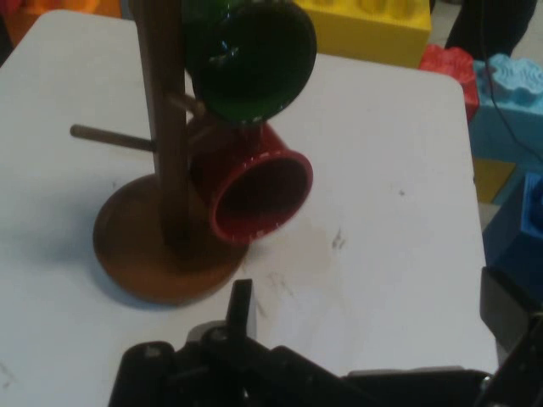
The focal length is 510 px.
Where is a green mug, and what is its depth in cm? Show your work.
Pixel: (251, 48)
Opposite edges: (185, 62), (313, 62)
Size in the image = 313 - 185 = 128 px
Physical size ~ 8.7 cm
Depth = focal length * physical size / size in the image = 510 * 8.7 / 128 = 34.7 cm
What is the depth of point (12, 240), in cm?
48.8
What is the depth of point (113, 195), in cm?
50.9
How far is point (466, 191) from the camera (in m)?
0.58
